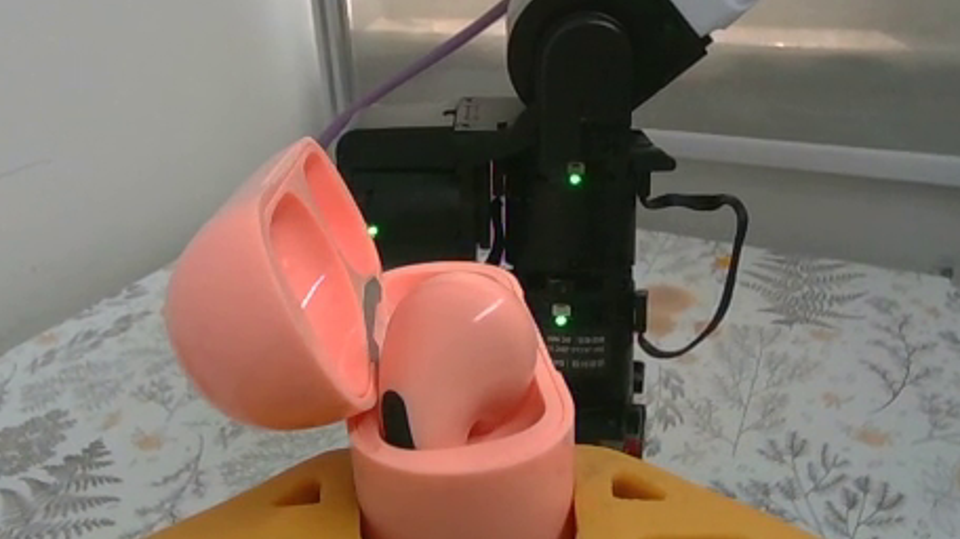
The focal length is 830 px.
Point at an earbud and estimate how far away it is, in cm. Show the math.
Position in the image: (460, 337)
Endpoints: (380, 360), (535, 360)
Span in pixels = 535 − 380 = 155 px
Physical span ≈ 1.5 cm
Distance = focal length × physical span / span in pixels = 830 × 1.5 / 155 = 8.0 cm
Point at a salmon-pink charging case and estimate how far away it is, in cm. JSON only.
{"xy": [283, 300], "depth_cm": 7.0}
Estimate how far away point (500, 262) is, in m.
0.359
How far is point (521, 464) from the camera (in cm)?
6.9
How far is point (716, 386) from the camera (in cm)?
55.9
